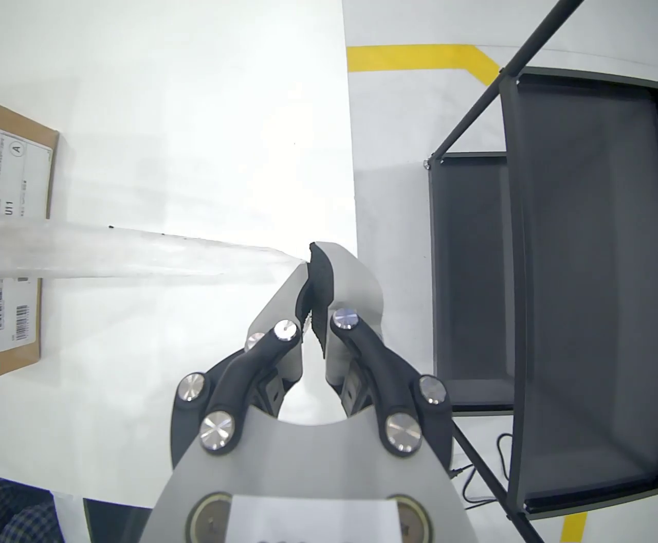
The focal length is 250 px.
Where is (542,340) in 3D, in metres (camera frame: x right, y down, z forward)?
(0.397, 0.136, 0.398)

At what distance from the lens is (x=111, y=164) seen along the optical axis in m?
0.225

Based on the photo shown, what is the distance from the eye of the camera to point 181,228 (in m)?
0.223

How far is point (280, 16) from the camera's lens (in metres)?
0.213

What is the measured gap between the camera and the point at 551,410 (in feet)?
1.280

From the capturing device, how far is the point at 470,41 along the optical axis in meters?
0.816

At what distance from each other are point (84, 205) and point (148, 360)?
0.160 m

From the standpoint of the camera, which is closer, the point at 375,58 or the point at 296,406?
the point at 296,406

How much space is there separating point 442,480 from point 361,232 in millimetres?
809

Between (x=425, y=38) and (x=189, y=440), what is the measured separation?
123.3 cm

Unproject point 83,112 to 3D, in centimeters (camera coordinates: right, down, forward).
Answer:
(-22.7, -14.7, 22.6)

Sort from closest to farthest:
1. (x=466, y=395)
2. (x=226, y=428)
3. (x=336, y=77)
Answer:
(x=226, y=428)
(x=336, y=77)
(x=466, y=395)

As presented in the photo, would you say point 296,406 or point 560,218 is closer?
point 296,406

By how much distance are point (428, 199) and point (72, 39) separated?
2.847ft

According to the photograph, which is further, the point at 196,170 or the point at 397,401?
the point at 196,170

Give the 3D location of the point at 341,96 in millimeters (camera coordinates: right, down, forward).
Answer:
(22, -146, 211)

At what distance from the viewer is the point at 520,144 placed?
1.291 ft

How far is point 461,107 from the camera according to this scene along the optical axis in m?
0.817

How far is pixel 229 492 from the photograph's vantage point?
0.049 metres

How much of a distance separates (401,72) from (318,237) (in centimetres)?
95.4

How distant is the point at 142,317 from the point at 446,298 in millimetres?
780

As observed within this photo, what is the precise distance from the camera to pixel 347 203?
213mm

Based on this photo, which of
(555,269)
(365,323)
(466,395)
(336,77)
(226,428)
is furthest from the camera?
(466,395)
